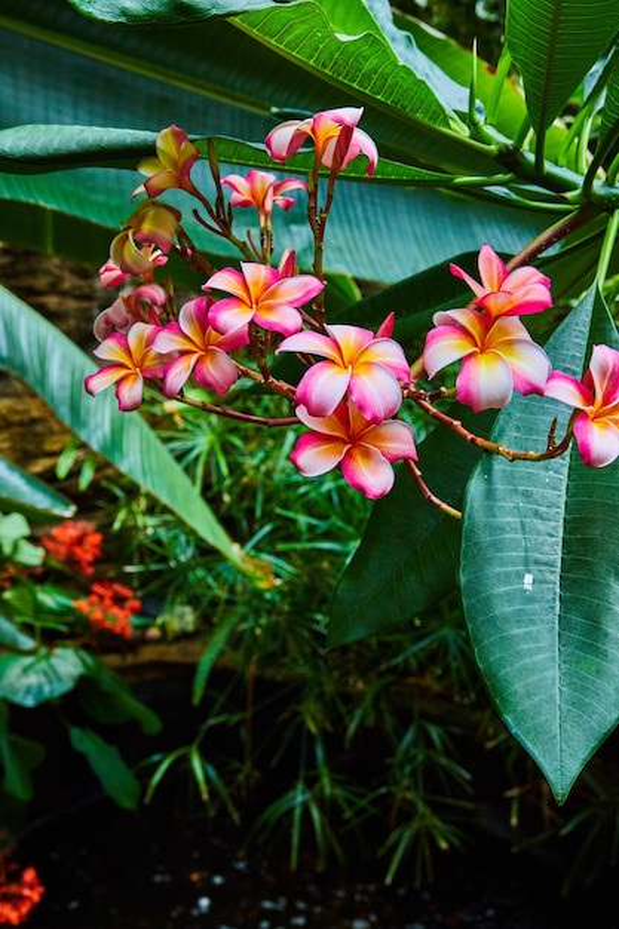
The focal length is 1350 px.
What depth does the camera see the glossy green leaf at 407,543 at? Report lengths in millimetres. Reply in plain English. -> Looks like 918 mm.
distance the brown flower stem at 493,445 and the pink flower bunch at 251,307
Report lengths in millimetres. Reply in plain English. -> Roughly 155 mm.
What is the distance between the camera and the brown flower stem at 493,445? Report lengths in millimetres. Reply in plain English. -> 754 mm.
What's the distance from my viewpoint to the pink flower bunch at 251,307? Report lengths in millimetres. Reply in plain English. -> Maybe 747 mm.
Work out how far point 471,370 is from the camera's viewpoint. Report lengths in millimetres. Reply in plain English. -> The camera is 709 mm from point 471,370.
